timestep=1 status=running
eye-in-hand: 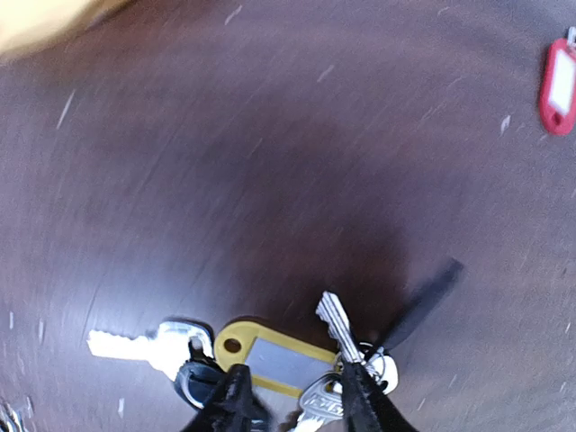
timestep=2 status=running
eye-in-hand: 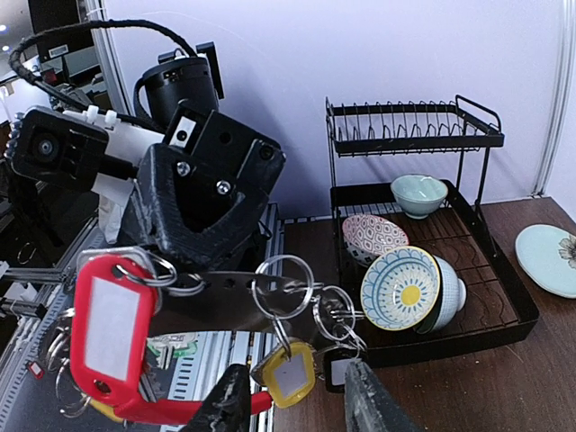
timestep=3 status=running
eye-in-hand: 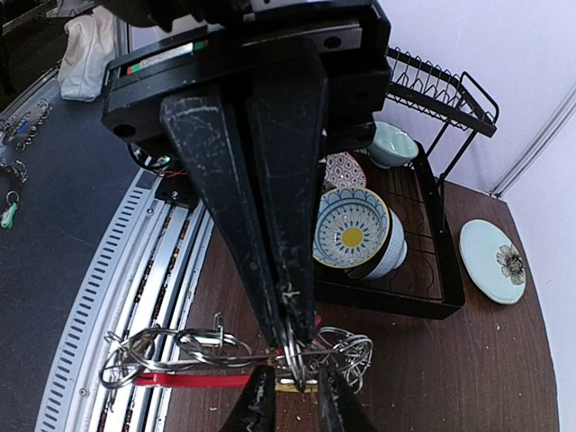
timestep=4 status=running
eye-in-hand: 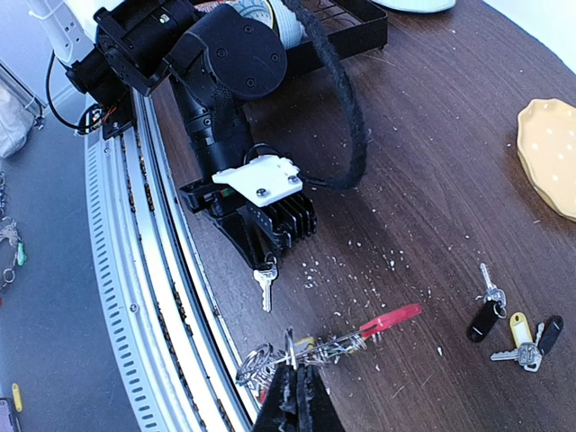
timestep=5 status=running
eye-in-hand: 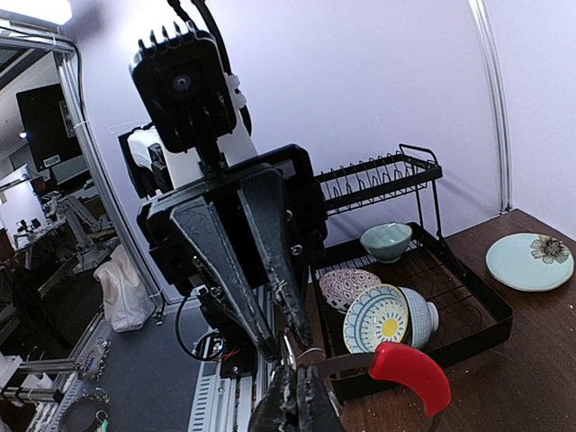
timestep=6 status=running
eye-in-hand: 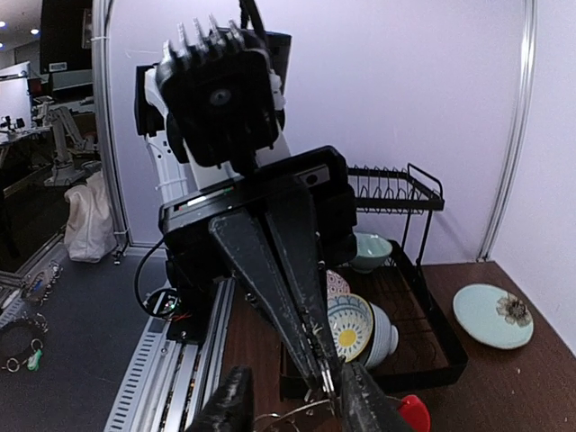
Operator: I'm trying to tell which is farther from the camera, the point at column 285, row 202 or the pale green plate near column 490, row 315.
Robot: pale green plate near column 490, row 315
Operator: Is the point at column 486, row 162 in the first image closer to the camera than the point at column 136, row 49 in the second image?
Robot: Yes.
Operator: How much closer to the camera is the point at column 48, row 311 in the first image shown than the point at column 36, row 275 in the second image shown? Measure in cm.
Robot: 48.6
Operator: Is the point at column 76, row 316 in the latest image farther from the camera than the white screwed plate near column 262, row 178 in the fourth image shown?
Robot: Yes.
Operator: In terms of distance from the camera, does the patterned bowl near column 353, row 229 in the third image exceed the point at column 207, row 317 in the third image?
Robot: Yes.
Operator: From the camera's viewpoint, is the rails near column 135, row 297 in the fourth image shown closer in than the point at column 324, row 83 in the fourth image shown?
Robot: Yes.
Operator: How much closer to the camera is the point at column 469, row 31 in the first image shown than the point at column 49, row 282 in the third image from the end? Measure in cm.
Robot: 27.0
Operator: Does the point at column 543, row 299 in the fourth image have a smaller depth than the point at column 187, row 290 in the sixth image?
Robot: Yes.
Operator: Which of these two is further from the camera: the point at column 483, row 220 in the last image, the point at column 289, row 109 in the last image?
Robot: point at column 483, row 220 in the last image
